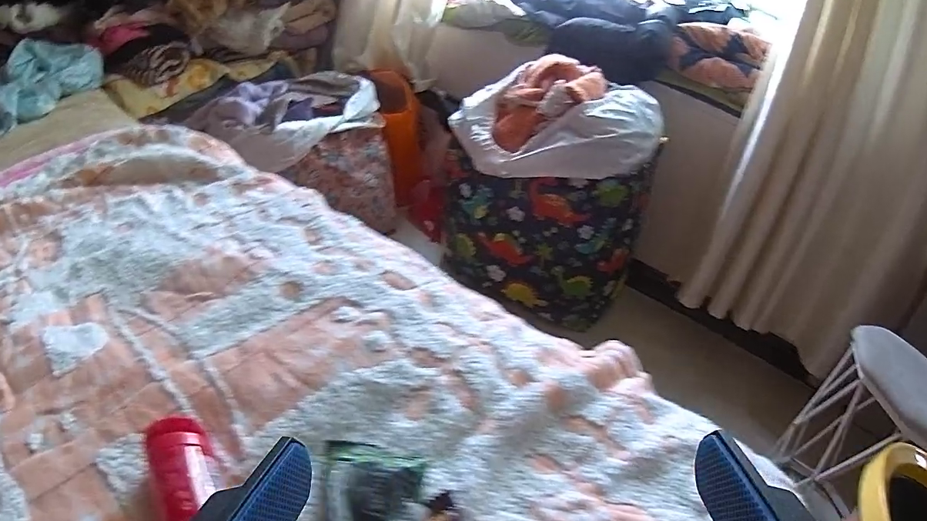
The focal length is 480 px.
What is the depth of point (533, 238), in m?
1.10
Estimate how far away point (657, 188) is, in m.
1.30
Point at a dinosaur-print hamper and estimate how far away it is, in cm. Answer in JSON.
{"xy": [550, 246], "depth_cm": 109.4}
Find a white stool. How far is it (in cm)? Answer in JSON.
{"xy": [880, 368], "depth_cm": 61.4}
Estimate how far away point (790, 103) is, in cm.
91.2
